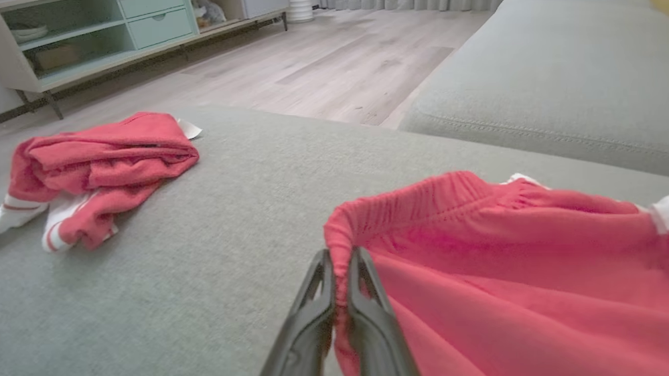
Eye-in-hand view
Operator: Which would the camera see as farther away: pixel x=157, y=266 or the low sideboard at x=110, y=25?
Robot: The low sideboard at x=110, y=25
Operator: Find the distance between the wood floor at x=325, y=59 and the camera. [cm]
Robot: 213.9 cm
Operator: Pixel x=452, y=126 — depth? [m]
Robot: 0.518 m
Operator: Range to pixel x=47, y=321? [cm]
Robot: 20.6 cm
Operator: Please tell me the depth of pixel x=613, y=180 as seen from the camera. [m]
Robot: 0.277 m
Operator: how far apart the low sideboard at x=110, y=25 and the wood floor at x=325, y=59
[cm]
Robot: 115.9 cm
